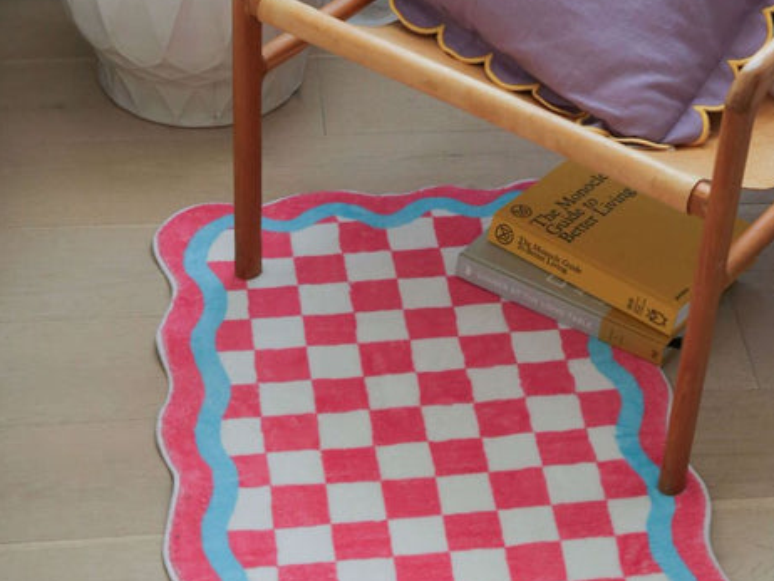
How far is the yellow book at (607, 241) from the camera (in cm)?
199.4
